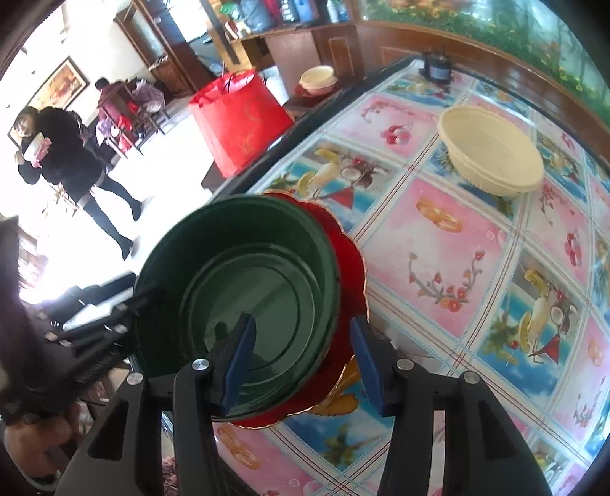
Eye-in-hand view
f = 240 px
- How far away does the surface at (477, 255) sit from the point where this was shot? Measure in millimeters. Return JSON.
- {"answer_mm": 178}
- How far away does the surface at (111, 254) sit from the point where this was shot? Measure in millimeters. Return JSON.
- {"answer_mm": 1525}
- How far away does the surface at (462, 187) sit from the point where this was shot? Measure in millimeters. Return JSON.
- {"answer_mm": 208}
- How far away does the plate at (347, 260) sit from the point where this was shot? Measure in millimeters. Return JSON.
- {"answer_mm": 165}
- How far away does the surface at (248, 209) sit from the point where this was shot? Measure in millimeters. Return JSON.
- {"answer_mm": 190}
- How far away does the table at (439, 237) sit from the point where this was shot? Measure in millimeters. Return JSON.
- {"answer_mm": 196}
